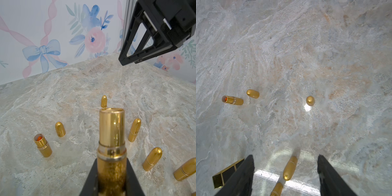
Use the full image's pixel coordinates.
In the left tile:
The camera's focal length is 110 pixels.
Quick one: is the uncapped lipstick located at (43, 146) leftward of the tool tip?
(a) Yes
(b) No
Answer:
a
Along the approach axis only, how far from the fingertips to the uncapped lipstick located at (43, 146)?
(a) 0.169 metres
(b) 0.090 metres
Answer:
b
